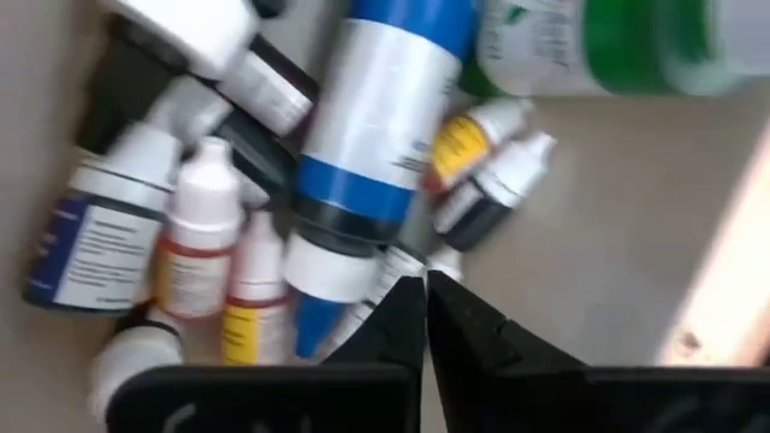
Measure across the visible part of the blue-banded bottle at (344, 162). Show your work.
Actual span ≈ 3.3 cm
Edges: (301, 148), (418, 187)
Span in pixels = √((418 − 301)² + (187 − 148)²) = 123 px
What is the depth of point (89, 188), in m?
0.08
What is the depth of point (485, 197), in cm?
13.2
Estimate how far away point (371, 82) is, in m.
0.09
